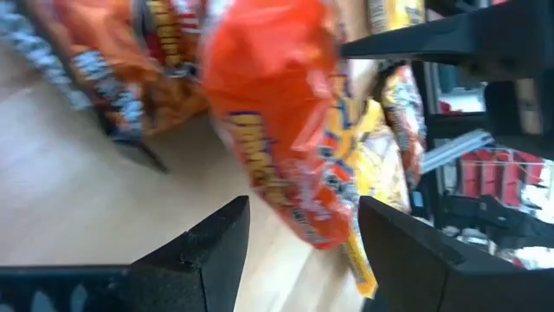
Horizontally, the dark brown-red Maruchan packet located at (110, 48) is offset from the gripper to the left.
